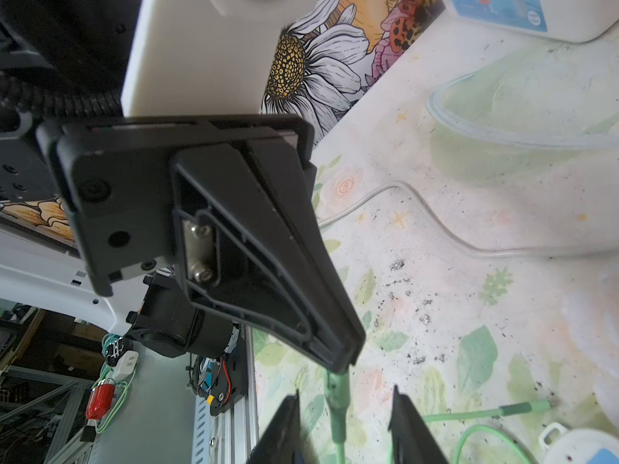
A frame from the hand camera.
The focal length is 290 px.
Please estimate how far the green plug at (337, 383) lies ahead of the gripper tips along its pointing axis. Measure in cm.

0.9

